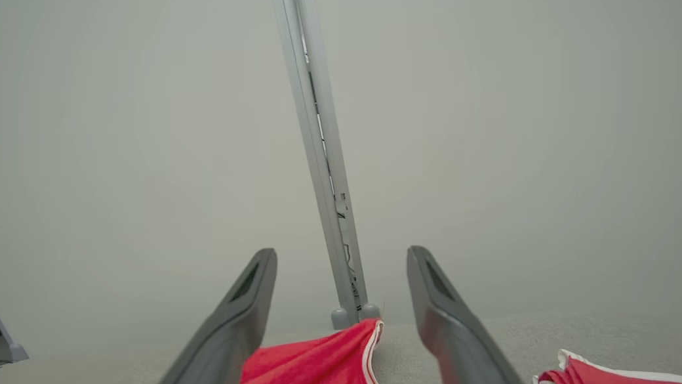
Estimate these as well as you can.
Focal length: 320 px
The spot at (x=89, y=339) lies at roughly 0.819 meters from the camera.
The spot at (x=207, y=5) sits 0.598 meters from the camera.
distance from the spot at (x=101, y=356) to the spot at (x=89, y=339) is roughly 0.466 meters
From the camera's viewpoint, the closer of the spot at (x=404, y=109) and the spot at (x=400, y=310) is the spot at (x=404, y=109).
The spot at (x=111, y=368) is at a depth of 0.441 meters.
The distance between the lens and the spot at (x=574, y=13) is 0.533 meters.
